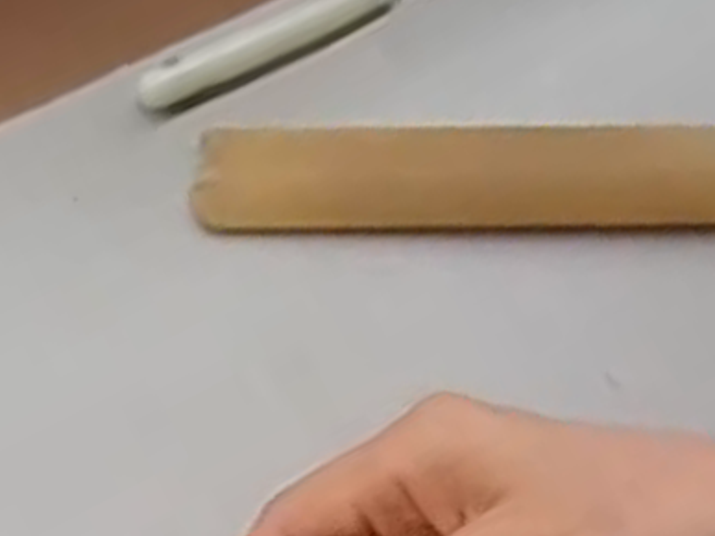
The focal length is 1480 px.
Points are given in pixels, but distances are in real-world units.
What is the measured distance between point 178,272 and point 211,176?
0.028 metres

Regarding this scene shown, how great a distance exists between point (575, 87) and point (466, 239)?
0.217ft

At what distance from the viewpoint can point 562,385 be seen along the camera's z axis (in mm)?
399

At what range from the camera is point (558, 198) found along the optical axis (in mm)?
409

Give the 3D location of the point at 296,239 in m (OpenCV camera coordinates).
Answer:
(-0.017, -0.008, 0.402)

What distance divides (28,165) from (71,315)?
0.047 meters

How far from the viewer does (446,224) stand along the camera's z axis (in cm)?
40.7

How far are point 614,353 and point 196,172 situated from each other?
0.124m

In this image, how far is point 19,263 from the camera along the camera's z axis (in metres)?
0.399

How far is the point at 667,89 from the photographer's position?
439 millimetres

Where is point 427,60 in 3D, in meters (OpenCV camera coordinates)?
(0.020, -0.061, 0.439)

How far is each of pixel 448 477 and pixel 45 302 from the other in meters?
0.137

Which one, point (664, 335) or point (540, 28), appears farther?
point (540, 28)

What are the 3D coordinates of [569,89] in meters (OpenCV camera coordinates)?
(0.062, -0.052, 0.442)

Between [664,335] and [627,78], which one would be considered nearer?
[664,335]

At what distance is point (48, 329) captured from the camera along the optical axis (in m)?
0.391

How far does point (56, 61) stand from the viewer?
0.427 meters

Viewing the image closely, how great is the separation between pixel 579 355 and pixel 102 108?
0.149 metres

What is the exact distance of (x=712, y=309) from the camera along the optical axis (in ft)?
1.329

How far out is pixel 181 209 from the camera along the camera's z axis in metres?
0.403
